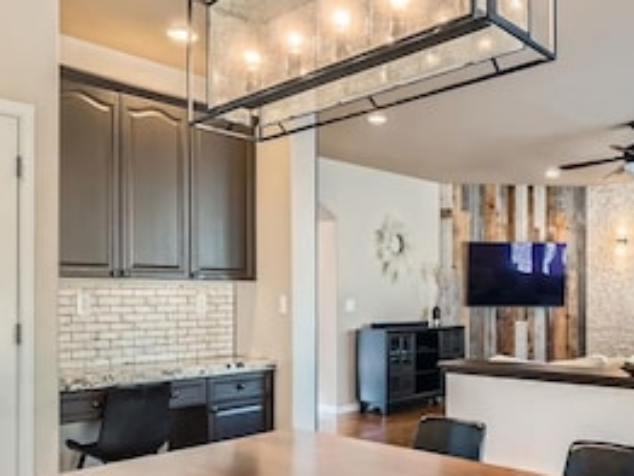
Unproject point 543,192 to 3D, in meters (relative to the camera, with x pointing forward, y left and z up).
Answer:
(8.29, -2.89, 0.58)

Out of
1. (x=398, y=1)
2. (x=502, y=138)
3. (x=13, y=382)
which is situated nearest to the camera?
(x=398, y=1)

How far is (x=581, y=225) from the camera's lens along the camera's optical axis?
8.09m

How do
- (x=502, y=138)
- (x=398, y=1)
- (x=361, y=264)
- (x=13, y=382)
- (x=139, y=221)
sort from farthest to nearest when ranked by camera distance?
(x=361, y=264)
(x=502, y=138)
(x=139, y=221)
(x=13, y=382)
(x=398, y=1)

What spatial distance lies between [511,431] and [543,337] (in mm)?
5612

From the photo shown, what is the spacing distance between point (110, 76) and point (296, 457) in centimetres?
299

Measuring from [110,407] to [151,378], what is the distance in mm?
434

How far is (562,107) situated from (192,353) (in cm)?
319

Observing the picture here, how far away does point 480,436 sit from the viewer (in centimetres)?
232

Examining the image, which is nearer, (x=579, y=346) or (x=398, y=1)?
(x=398, y=1)

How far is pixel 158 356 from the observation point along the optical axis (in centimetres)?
462

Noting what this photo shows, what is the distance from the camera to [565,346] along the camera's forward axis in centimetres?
806

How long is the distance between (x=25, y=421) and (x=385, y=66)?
7.72ft

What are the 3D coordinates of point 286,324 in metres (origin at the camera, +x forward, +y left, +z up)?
(4.50, 0.16, -0.58)

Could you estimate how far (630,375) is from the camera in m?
2.56

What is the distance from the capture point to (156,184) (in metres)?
4.33

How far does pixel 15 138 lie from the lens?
3.42 metres

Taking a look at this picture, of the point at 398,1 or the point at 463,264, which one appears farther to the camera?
the point at 463,264

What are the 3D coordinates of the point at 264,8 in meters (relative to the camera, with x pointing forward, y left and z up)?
(2.27, 0.13, 0.70)

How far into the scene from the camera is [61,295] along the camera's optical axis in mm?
4312

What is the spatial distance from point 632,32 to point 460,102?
1.57m

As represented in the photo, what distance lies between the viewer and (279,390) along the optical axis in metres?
4.50

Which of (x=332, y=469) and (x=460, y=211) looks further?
(x=460, y=211)
